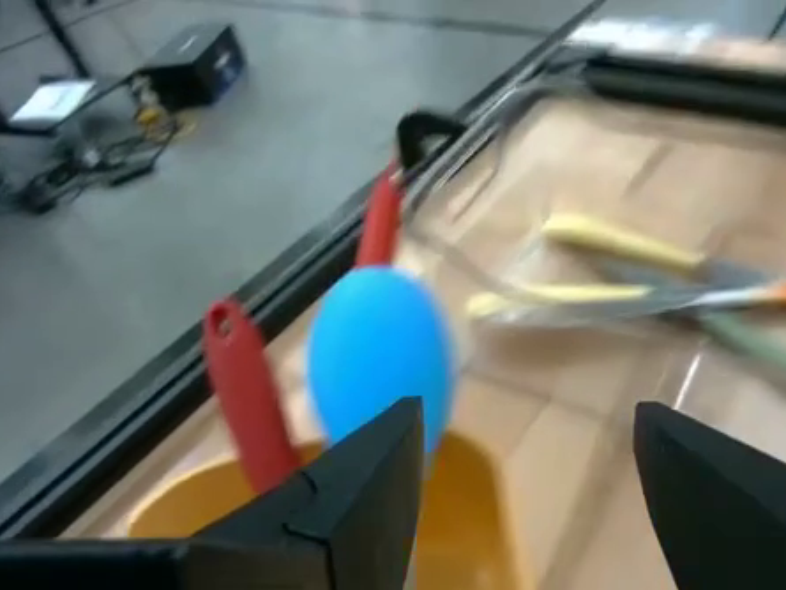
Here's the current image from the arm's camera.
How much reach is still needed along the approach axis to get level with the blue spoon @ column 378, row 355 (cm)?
8.9 centimeters
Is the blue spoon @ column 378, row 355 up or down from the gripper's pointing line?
Down
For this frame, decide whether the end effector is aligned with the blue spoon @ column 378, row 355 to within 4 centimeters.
Nope
